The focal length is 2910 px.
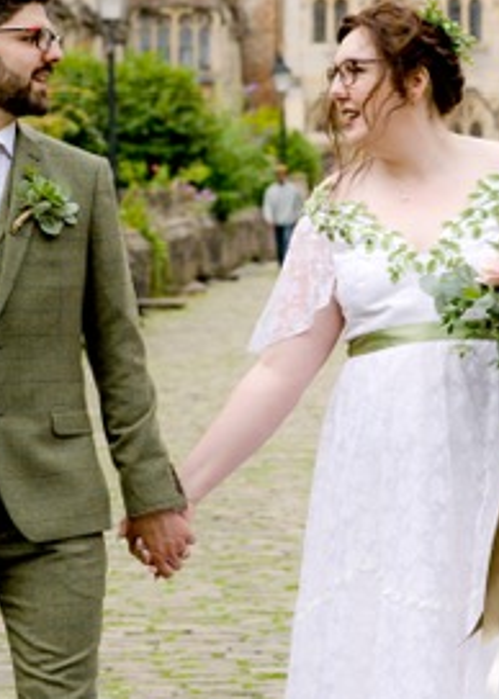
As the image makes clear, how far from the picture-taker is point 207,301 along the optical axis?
129 ft

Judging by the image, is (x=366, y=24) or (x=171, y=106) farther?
(x=171, y=106)

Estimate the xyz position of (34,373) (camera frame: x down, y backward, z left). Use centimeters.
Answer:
(5, -541, 40)

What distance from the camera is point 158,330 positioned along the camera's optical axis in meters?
32.1

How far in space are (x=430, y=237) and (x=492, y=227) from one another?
0.12 meters

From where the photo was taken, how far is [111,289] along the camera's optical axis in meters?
5.54

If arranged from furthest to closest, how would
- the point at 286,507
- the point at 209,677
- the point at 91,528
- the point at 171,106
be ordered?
1. the point at 171,106
2. the point at 286,507
3. the point at 209,677
4. the point at 91,528

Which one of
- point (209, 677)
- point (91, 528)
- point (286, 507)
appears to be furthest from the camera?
point (286, 507)

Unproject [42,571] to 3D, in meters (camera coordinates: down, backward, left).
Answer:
(0.41, -5.33, 0.38)

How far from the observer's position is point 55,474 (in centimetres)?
538

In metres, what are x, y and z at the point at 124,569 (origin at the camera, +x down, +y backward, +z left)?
(1.02, -13.50, 0.58)

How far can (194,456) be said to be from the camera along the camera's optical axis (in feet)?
19.0

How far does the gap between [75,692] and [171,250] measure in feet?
114

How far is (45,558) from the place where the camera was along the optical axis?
17.5 feet

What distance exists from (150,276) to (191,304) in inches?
39.2

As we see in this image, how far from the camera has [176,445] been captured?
18566 millimetres

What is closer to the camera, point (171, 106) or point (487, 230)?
point (487, 230)

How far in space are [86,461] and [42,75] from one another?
73 centimetres

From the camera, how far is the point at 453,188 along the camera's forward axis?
5.80 metres

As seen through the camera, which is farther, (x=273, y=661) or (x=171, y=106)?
(x=171, y=106)

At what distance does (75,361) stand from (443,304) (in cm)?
71

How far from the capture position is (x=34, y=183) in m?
5.40

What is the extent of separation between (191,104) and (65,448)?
157ft
